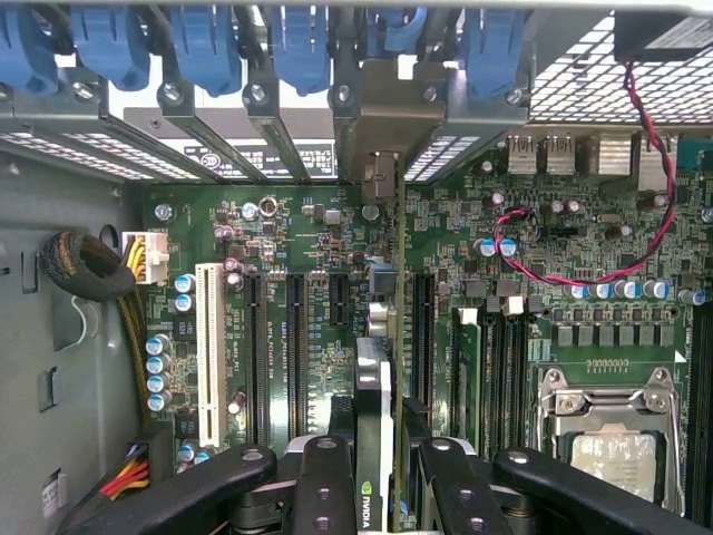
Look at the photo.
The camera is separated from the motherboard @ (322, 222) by 214 millimeters.
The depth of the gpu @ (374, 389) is 139 millimeters.
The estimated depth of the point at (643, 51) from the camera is 84 millimeters.
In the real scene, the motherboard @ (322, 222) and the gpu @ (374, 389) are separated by 100 millimeters, point to point.
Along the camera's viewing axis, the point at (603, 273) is 218 millimeters out.
